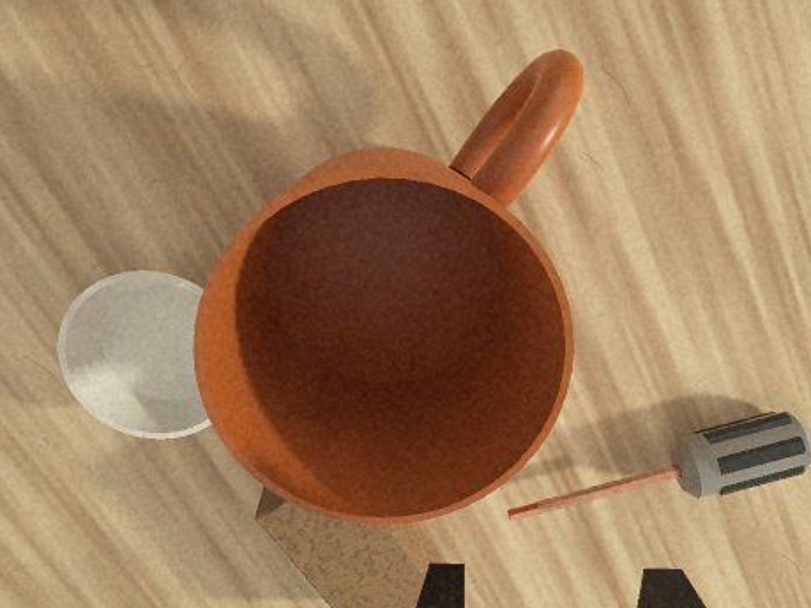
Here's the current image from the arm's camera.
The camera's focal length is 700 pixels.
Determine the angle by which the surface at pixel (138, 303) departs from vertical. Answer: about 90 deg
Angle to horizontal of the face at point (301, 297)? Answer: about 0 deg
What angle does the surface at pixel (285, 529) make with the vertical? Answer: about 90 deg
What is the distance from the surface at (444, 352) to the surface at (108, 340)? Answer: about 10.0 centimeters
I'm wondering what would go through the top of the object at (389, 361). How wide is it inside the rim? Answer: about 7.2 centimeters
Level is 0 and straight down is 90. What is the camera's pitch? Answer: about 74 deg
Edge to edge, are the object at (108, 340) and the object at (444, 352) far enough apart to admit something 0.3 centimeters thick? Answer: yep
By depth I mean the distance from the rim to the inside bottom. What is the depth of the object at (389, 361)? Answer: about 7.5 centimeters
